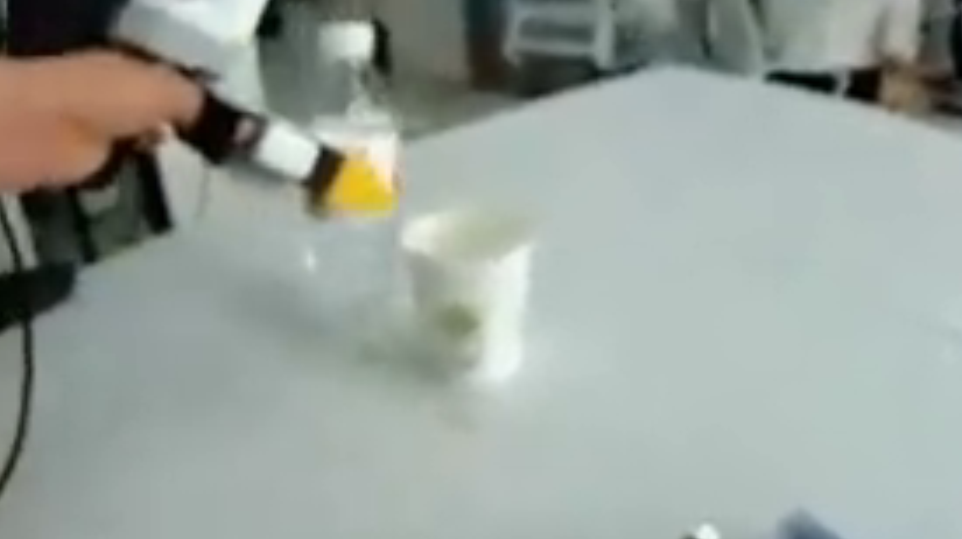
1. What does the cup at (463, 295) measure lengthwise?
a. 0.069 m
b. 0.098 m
b. 0.098 m
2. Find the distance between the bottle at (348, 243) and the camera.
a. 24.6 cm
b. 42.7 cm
b. 42.7 cm
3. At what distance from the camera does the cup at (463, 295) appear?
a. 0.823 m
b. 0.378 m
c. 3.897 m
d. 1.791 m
b. 0.378 m
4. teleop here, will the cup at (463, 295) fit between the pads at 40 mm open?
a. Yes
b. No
b. No
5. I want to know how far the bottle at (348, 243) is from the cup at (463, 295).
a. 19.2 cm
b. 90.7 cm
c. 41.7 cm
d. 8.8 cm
d. 8.8 cm
